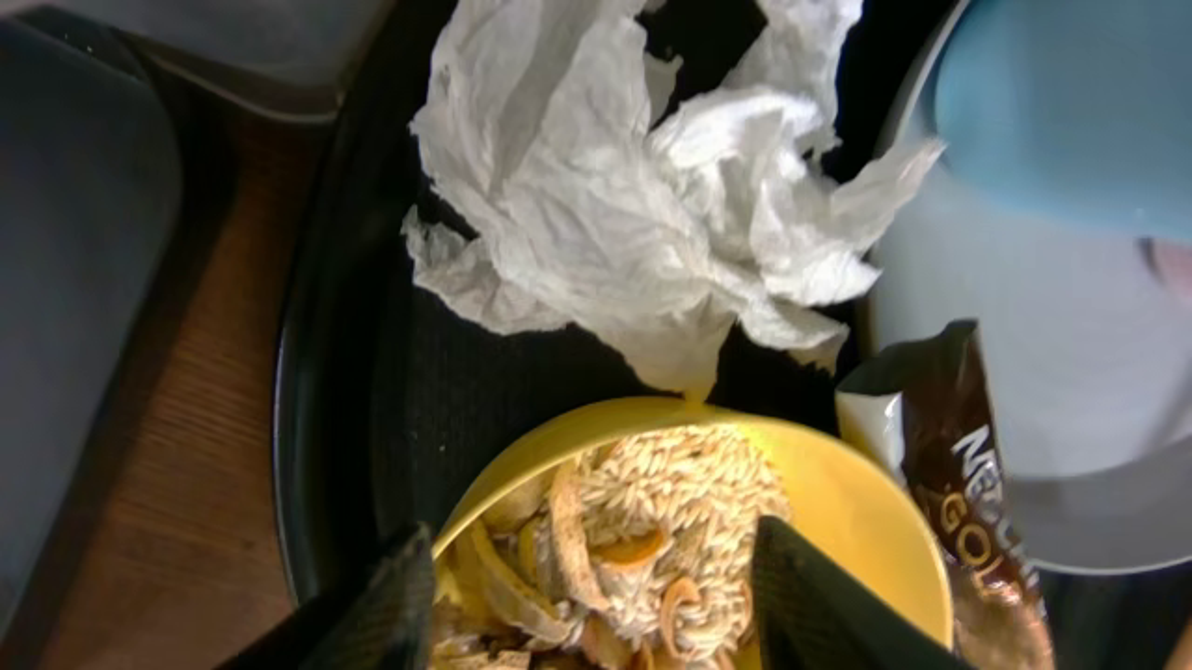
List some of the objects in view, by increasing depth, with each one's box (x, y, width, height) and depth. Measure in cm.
- crumpled white tissue: [404, 0, 537, 398]; 10.2 cm
- light blue cup: [933, 0, 259, 242]; 10.3 cm
- crumpled white tissue: [725, 0, 137, 154]; 11.0 cm
- gray plastic container: [0, 20, 181, 616]; 12.3 cm
- brown coffee sachet: [836, 322, 218, 348]; 12.5 cm
- black tray: [274, 0, 676, 601]; 14.5 cm
- white bowl: [868, 2, 324, 571]; 17.8 cm

